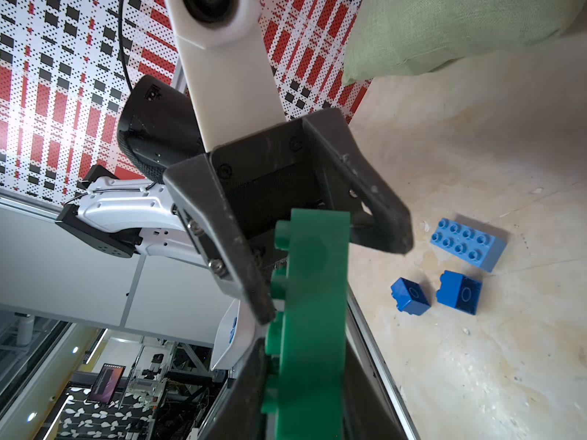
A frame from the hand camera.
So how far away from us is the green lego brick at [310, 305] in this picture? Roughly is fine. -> About 3 inches from the camera.
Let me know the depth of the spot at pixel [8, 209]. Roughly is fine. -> About 27 inches.
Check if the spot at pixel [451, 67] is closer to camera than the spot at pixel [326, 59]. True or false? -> true
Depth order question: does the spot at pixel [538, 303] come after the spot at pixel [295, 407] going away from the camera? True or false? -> true
